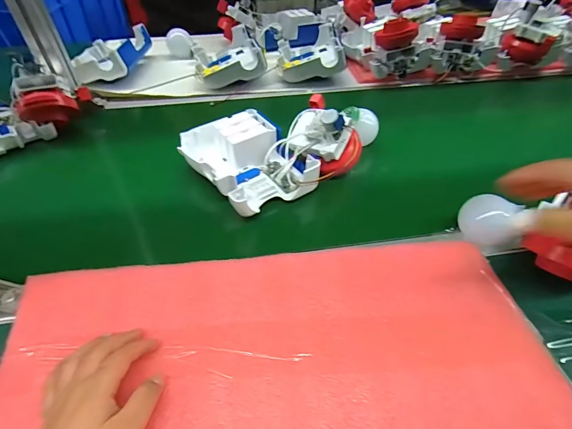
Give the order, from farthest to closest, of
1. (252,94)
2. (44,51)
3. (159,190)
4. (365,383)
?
1. (159,190)
2. (252,94)
3. (44,51)
4. (365,383)

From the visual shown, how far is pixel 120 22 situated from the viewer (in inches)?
47.25

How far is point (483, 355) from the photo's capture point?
323mm

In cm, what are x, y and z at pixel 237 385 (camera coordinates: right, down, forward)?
(-4.3, 15.4, 30.9)

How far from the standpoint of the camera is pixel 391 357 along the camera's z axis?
0.326 metres

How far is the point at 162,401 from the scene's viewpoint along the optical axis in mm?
299

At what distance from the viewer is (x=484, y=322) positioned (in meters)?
0.346

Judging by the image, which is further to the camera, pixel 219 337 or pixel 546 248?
pixel 546 248

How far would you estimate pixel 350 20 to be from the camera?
830 millimetres

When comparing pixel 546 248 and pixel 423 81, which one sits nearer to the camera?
pixel 546 248

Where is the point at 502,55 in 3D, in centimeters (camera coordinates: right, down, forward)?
(47.3, -34.7, 75.1)

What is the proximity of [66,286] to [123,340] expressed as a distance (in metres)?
0.112

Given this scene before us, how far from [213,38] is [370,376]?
83.4 centimetres

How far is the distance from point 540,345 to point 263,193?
34.9 cm

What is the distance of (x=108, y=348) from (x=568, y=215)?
0.380 meters

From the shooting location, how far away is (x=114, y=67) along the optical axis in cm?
68.0

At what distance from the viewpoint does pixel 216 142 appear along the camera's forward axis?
1.726ft

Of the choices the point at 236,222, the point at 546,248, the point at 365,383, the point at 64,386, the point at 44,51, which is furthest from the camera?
the point at 44,51

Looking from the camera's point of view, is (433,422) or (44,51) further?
(44,51)

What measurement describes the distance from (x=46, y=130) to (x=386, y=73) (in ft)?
2.140

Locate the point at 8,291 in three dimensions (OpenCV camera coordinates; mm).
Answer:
(-300, 83, 371)

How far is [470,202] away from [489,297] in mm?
120

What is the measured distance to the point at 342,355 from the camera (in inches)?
12.82
